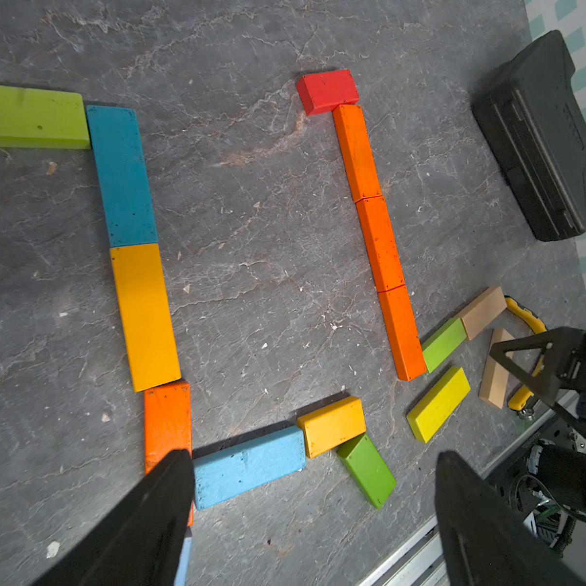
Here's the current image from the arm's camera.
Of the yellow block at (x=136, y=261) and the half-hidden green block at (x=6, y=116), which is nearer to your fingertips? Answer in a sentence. The yellow block sits closer.
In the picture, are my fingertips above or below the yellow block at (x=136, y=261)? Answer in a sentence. The fingertips appear below the yellow block at (x=136, y=261) in the picture.
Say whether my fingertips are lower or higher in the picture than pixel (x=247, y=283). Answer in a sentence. In the picture, the fingertips appear lower than pixel (x=247, y=283).
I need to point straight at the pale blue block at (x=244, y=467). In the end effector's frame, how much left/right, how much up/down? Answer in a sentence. To center the pale blue block at (x=244, y=467) on the tool axis, the gripper moves 1.9 in to the left and 5.3 in down.
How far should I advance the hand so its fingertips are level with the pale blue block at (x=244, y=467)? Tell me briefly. Around 3.8 in forward.
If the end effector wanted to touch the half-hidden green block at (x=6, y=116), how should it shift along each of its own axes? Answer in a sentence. In the tool frame, the offset from the fingertips to the half-hidden green block at (x=6, y=116) is 7.1 in to the left, 3.3 in up and 6.0 in forward.
